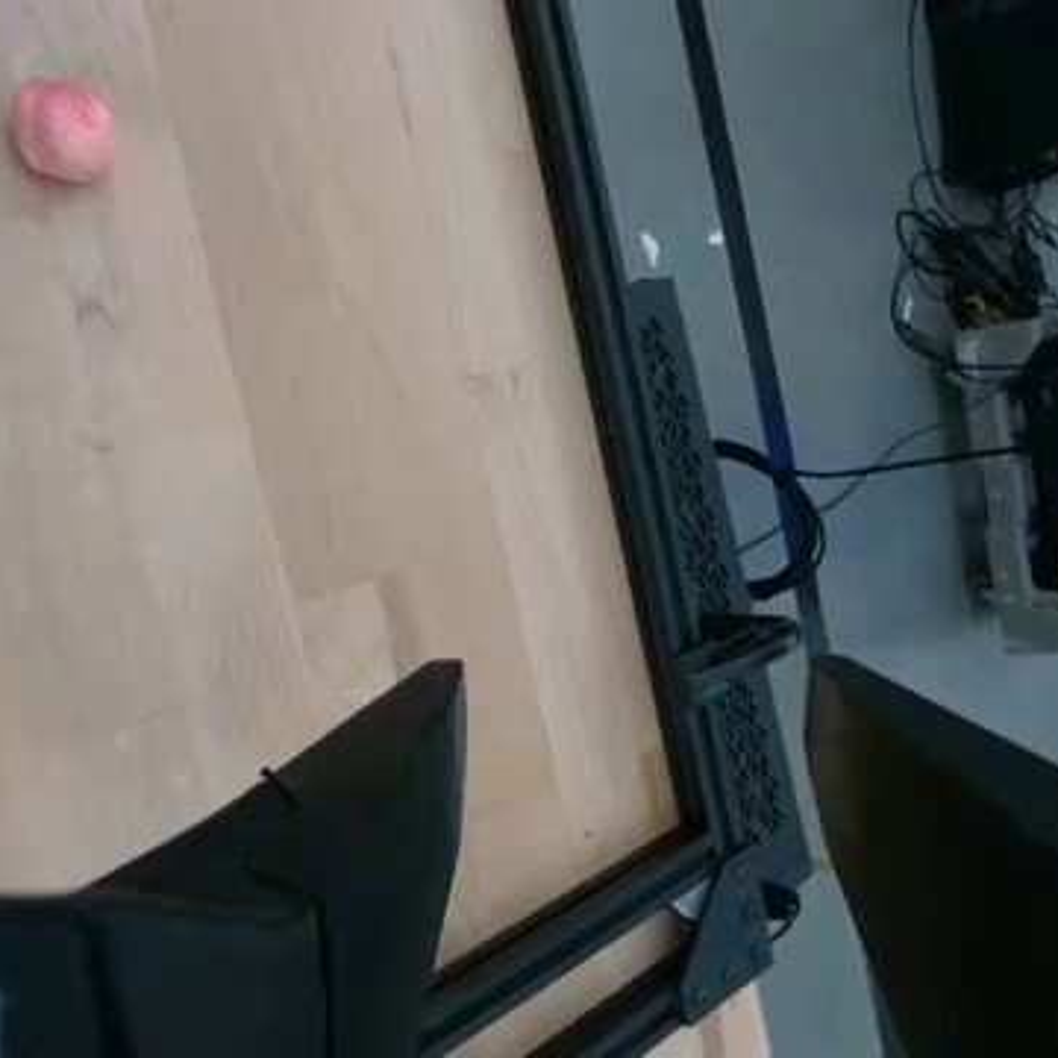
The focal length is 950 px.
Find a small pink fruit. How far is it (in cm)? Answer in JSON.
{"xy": [57, 116], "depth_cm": 28.4}
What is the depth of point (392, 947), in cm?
7.4
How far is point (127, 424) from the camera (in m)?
0.313
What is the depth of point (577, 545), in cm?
42.1
